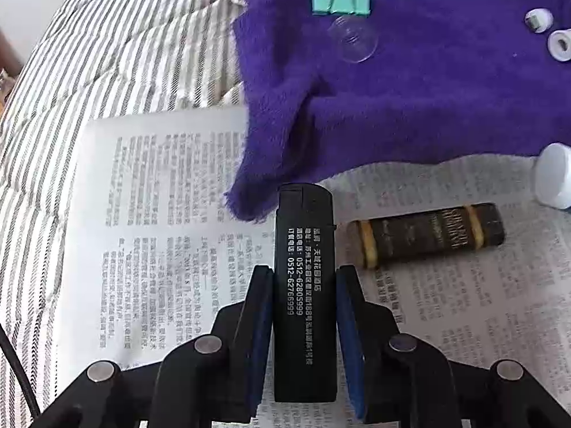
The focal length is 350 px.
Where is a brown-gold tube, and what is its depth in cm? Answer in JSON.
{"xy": [427, 234], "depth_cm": 15.2}
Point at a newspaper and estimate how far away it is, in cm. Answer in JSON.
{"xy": [171, 189], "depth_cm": 16.4}
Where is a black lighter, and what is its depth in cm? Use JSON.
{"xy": [305, 247], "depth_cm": 12.2}
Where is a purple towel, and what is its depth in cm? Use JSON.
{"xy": [453, 86], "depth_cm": 20.9}
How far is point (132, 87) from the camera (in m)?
0.206
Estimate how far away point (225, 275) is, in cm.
14.7
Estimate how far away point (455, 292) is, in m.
0.148
